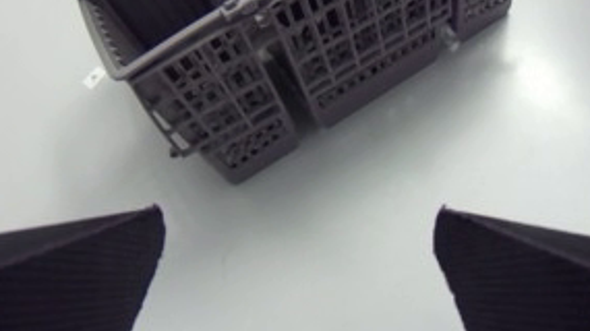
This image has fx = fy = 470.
How far is pixel x=257, y=178 from where the picture was taken, in centimeters?
26.7 cm
What's the camera-distance offset of pixel x=32, y=147 beyond pixel x=284, y=164, in centimeters?
6.1 cm
What's the range from the camera to pixel x=21, y=92, in centimeters?
35.9 cm
How much distance separates the camera from pixel x=317, y=236, in centimeters?
24.4 cm
does pixel x=160, y=83 sit further than 8 cm away from the lens
Yes
Quick check: how far is pixel x=284, y=164 from pixel x=257, y=178, in centimeters?
1.7 cm
